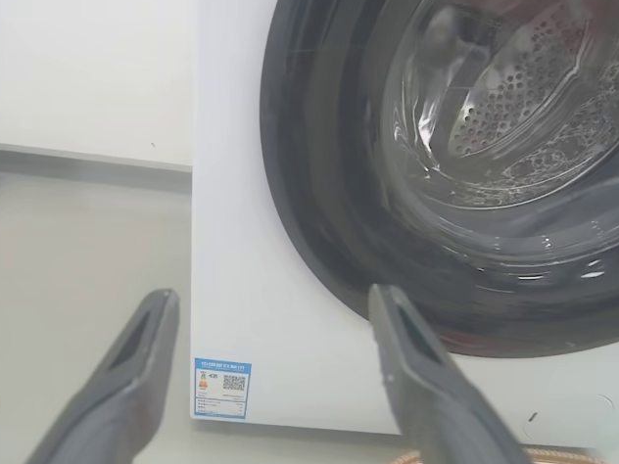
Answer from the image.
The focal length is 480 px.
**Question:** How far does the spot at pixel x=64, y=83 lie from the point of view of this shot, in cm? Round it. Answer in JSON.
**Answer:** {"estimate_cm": 106}

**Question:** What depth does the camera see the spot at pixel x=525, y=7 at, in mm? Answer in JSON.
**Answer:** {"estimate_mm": 382}

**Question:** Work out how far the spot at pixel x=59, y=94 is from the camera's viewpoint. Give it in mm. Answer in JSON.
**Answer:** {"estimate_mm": 1073}

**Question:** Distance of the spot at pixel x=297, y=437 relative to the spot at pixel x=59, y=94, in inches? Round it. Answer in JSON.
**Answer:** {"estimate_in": 36}

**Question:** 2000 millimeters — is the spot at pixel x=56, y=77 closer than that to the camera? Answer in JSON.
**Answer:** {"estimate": true}

